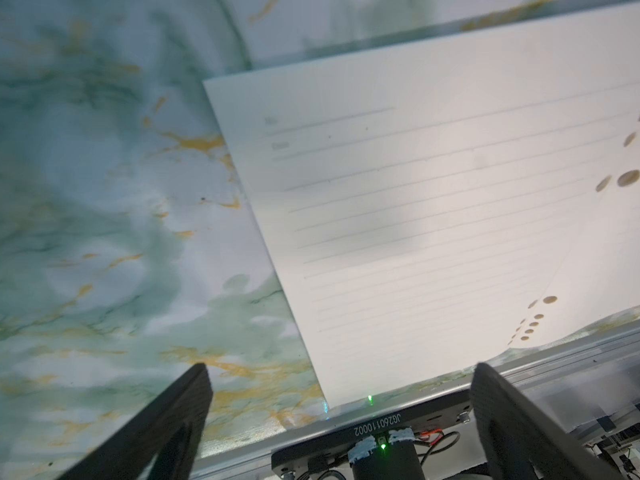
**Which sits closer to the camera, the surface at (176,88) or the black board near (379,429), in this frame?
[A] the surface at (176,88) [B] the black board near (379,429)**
[A]

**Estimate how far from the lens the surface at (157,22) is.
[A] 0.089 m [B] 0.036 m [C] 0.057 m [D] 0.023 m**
[C]

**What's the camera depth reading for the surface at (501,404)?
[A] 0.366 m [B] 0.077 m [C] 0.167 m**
[B]

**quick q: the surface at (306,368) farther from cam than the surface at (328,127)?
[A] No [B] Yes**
[B]

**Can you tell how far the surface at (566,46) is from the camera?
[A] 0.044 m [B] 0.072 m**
[B]

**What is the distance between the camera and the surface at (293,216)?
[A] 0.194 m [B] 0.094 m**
[B]

